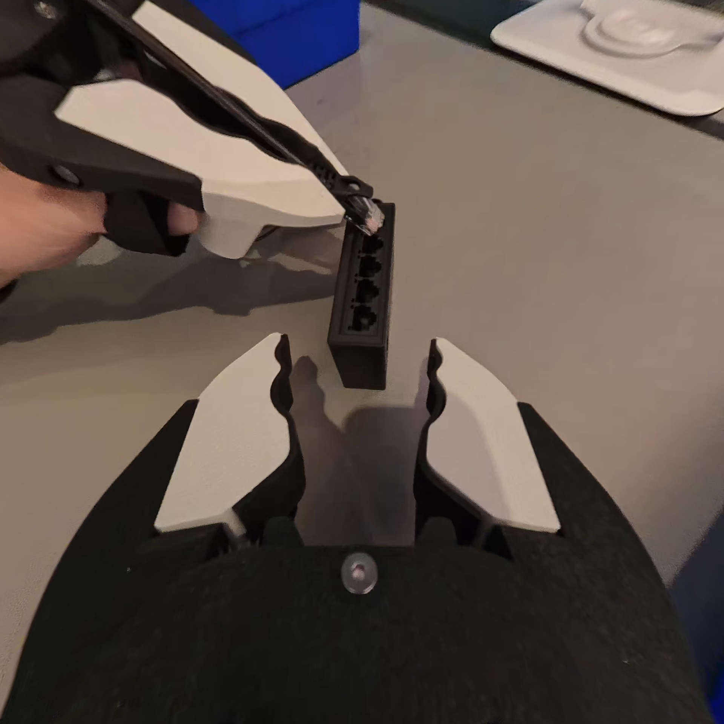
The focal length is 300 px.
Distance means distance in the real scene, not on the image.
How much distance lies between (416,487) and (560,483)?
0.107 feet

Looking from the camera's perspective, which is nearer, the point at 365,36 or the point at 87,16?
the point at 87,16

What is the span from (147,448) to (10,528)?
0.520ft

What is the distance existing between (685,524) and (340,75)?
17.29 inches

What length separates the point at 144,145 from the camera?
3.80 inches

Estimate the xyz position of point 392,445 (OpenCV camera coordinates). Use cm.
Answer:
(1.6, 4.3, 15.6)

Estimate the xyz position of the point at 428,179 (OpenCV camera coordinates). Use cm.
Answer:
(5.2, -14.3, 23.8)

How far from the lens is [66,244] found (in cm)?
13.4

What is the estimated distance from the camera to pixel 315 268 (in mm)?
209

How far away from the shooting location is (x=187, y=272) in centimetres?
21.6

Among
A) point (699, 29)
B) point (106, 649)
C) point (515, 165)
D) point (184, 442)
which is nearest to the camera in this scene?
point (106, 649)

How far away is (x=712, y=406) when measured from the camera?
0.152m

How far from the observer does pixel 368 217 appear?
0.454 feet

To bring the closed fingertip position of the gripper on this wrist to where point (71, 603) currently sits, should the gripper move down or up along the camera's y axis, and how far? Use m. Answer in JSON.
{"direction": "down", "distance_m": 0.048}

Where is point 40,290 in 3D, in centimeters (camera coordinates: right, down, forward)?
(-23.1, -5.2, 21.8)

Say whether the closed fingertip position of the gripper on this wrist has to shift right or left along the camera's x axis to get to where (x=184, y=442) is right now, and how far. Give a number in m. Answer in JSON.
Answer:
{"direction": "left", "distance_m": 0.043}

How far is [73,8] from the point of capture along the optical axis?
0.096 metres

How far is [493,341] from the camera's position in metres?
0.176

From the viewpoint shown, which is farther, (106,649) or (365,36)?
(365,36)

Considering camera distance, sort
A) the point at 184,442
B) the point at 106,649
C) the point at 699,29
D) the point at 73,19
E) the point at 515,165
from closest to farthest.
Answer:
the point at 106,649 < the point at 184,442 < the point at 73,19 < the point at 515,165 < the point at 699,29

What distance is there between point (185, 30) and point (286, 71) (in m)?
0.243

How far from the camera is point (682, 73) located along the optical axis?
26.3cm

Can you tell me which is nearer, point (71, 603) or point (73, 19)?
point (71, 603)

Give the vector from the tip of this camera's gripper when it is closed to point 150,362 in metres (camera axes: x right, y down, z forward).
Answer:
(-0.130, 0.011, 0.044)

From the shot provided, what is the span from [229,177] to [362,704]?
134 mm

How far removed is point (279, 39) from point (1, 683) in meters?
0.456

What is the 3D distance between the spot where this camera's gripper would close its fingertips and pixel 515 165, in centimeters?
20.9
